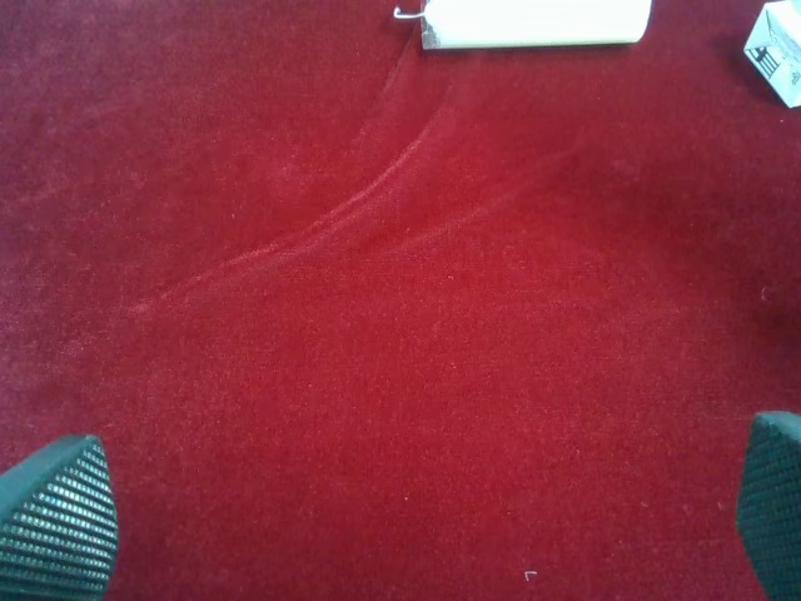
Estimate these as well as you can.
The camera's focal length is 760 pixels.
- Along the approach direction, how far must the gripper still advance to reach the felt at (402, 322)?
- 282 millimeters
